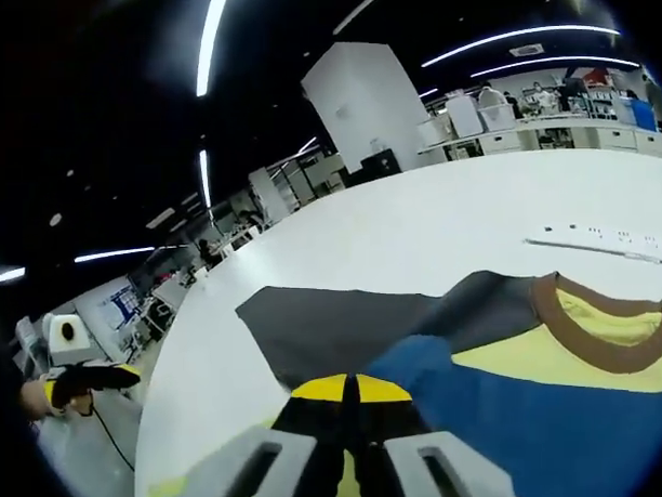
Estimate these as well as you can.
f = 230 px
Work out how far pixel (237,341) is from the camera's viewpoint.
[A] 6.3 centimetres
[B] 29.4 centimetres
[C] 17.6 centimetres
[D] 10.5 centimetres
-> [B]
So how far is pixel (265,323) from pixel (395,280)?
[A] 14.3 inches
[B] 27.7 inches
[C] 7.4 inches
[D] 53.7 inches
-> [C]
